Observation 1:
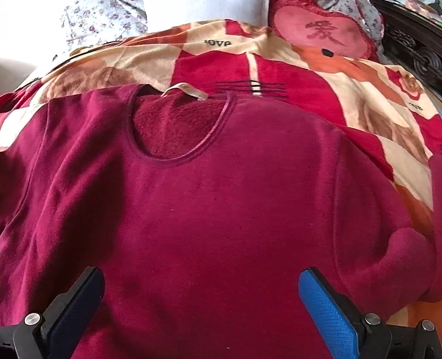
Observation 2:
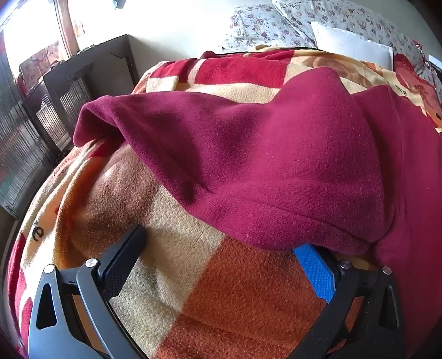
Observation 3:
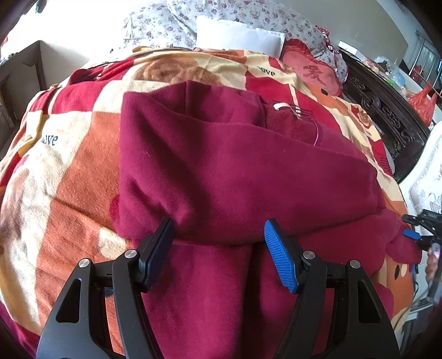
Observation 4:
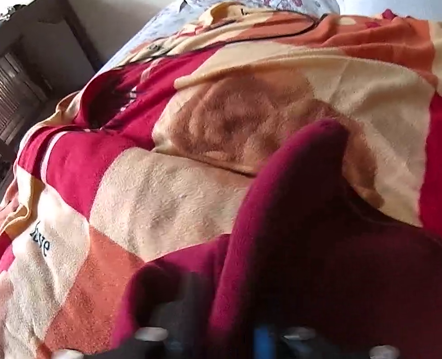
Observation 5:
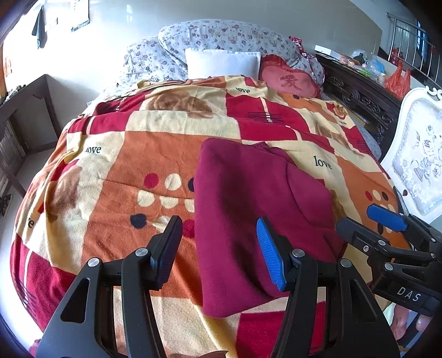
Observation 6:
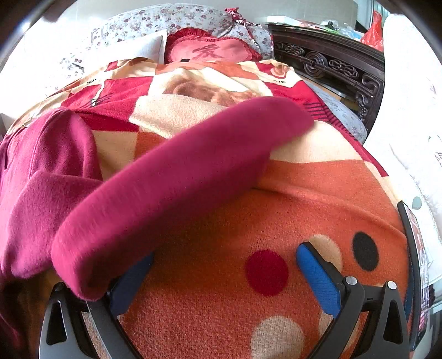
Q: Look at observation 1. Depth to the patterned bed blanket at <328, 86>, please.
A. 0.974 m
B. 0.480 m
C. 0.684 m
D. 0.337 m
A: D
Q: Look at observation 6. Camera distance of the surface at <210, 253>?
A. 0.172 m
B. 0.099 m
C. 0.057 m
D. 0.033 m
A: B
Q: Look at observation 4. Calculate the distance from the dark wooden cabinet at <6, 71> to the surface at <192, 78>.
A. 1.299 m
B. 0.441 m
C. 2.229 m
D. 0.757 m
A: C
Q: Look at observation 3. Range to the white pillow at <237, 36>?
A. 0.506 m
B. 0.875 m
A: A
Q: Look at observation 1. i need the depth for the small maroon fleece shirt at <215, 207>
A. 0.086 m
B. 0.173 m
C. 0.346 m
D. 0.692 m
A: B
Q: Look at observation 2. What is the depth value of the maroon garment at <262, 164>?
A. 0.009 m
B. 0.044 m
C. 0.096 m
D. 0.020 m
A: C
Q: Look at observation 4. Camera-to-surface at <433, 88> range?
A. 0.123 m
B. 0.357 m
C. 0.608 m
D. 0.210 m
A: D
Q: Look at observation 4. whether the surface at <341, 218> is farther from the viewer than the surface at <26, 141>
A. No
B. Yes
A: A
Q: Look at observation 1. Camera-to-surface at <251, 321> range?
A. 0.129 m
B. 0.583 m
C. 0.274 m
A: A
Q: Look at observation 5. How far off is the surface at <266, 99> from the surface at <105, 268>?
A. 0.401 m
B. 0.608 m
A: B
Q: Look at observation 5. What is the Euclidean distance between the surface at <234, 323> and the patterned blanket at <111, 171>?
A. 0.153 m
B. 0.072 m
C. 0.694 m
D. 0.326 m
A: D
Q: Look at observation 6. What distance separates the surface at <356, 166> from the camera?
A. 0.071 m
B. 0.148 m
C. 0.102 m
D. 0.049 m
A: B
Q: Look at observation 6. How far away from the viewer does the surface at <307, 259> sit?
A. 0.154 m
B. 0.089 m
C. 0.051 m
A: B
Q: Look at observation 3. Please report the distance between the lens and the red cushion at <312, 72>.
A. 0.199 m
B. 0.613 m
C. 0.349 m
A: B
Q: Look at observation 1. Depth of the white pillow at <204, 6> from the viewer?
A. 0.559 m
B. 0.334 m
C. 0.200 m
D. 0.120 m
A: A
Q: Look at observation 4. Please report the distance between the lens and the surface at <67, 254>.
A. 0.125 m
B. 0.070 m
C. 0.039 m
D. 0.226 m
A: D
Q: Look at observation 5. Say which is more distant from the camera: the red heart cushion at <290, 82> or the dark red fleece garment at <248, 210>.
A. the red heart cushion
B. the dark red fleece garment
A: A
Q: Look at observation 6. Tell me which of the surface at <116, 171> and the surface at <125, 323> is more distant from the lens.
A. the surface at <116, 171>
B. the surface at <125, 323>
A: A
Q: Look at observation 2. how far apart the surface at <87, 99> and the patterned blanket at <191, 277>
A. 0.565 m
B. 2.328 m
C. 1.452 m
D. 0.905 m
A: B
